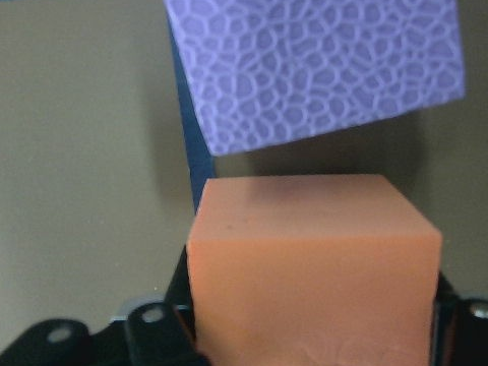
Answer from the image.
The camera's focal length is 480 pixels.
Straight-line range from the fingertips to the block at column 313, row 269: 4.6 cm.
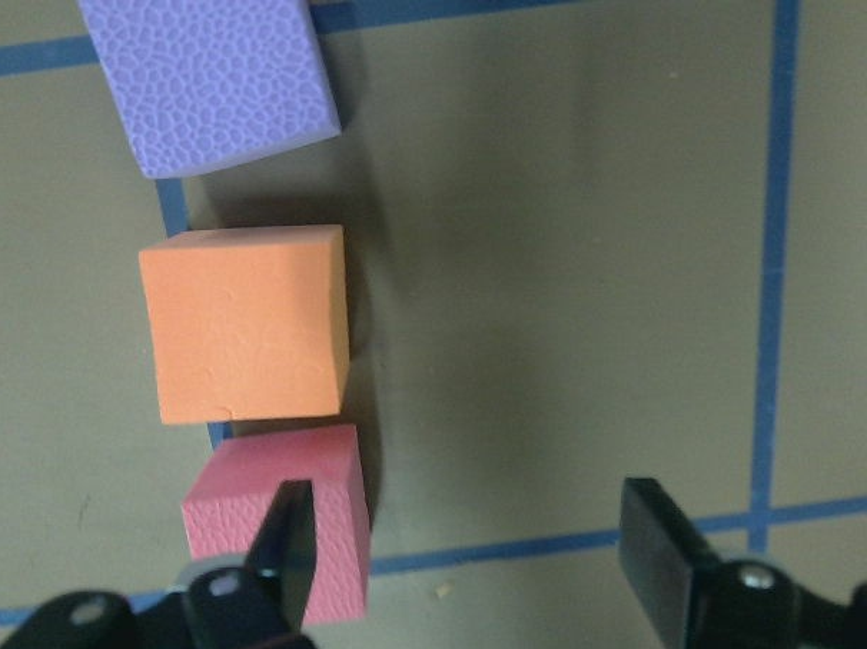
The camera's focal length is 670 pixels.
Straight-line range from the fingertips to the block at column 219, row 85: 13.6 cm.
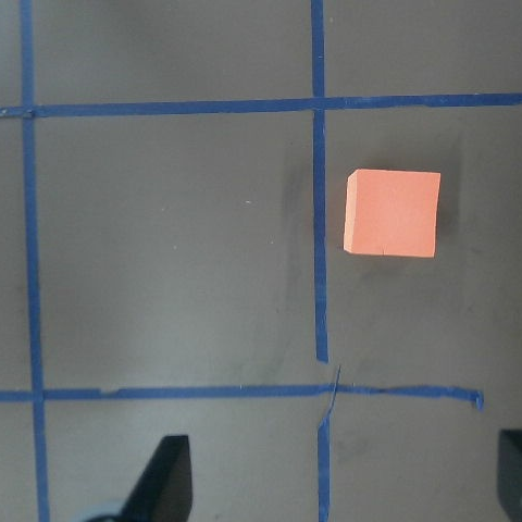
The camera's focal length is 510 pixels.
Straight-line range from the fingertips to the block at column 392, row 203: 22.8 cm.
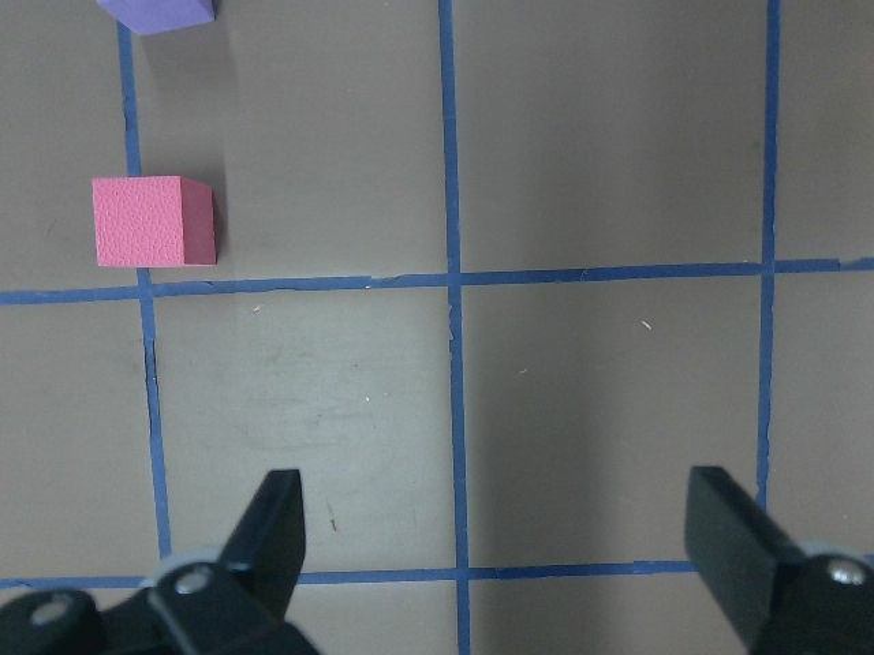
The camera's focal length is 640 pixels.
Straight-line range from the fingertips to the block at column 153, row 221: 35.6 cm.
